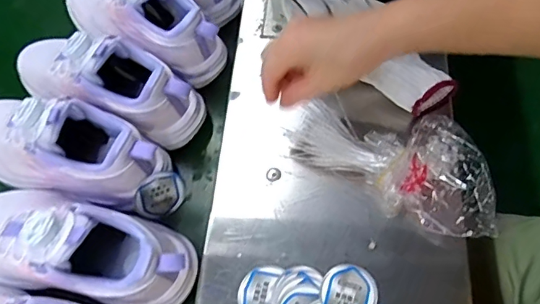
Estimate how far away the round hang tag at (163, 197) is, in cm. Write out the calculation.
Edges: (135, 194), (184, 194)
Real size ≈ 4.8 cm
Apparent size = 184 - 135 = 49 px
Focal length ≈ 470 px
Distance = focal length * real size / apparent size = 470 * 4.8 / 49 = 46.0 cm
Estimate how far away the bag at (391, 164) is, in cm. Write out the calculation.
Edges: (286, 125), (495, 217)
Real size ≈ 22.2 cm
Apparent size = sqrt((495 - 286)^2 + (217 - 125)^2) = 228 px
Distance = focal length * real size / apparent size = 470 * 22.2 / 228 = 45.8 cm
